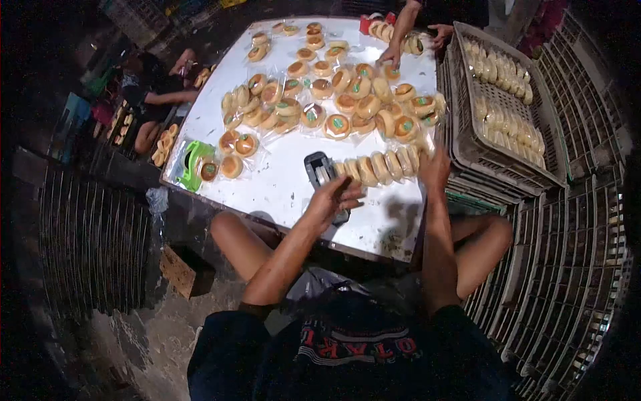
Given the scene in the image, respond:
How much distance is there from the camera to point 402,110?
0.62m

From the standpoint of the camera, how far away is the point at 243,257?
50.6 cm

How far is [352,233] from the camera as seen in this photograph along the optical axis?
2.010 ft

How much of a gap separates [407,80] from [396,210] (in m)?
0.56

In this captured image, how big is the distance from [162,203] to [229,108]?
0.80m

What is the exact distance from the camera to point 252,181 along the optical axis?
0.70 m

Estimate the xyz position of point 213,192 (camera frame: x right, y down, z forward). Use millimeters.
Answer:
(-435, -35, 714)

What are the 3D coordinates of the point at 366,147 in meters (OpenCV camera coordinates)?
(0.137, -0.176, 0.645)

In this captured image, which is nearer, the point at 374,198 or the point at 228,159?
the point at 374,198

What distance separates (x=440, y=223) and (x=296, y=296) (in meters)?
0.38

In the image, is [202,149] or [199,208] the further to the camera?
[199,208]

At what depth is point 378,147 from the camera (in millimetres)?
640

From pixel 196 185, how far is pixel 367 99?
714mm

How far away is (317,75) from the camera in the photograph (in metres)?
0.72

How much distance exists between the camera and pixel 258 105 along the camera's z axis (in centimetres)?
72.0

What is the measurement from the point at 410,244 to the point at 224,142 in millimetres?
749

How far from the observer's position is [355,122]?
0.65 metres

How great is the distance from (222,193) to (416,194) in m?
0.68

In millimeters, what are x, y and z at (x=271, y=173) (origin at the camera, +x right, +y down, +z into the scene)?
(-186, -97, 694)

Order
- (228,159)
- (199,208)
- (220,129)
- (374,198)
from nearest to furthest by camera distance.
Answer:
(374,198) → (228,159) → (220,129) → (199,208)

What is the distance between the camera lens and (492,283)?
0.57 meters

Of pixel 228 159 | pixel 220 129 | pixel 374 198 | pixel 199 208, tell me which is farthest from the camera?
pixel 199 208

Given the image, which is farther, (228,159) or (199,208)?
(199,208)
